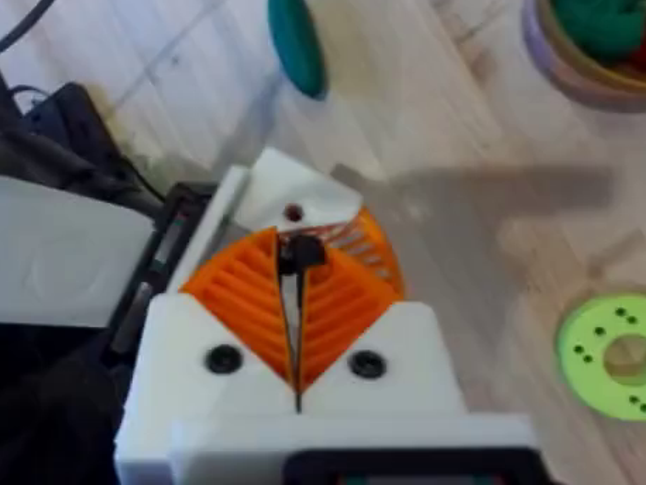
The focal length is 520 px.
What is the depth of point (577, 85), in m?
0.338
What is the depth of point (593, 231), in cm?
37.2
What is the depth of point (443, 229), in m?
0.399
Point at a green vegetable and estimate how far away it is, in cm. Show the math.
Location: (294, 33)
Edges: (276, 47), (316, 33)
Apparent span = sqrt((316 - 276)^2 + (47 - 33)^2) = 42 px
Actual span ≈ 3.2 cm
Depth = focal length * actual span / apparent span = 520 * 3.2 / 42 = 39.6 cm
